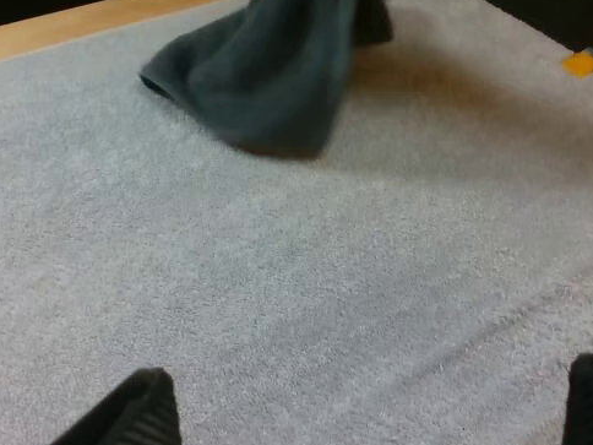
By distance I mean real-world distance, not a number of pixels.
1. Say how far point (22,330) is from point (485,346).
Approximately 27.6 cm
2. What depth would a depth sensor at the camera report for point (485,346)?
Approximately 45.7 cm
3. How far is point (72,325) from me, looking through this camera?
Approximately 45.1 cm
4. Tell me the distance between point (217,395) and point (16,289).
Approximately 14.5 cm
